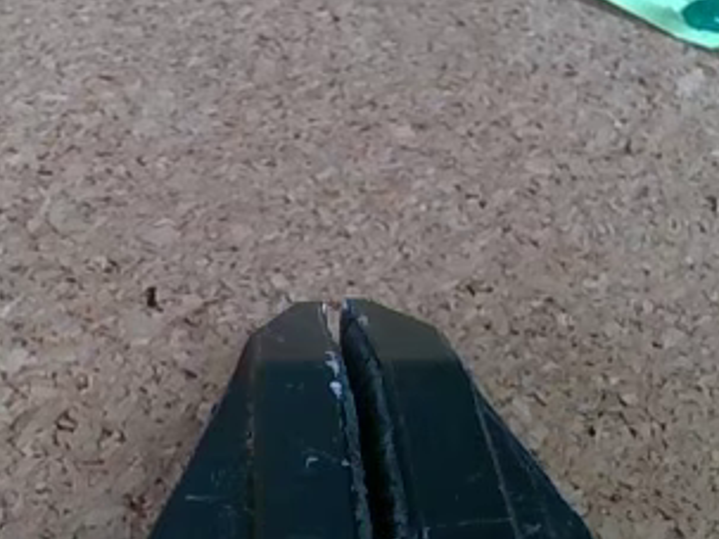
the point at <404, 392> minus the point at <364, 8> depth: -3.0 in
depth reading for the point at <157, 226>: 4.7 in
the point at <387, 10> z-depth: 6.1 in
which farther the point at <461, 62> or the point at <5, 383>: the point at <461, 62>
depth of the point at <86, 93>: 5.2 in
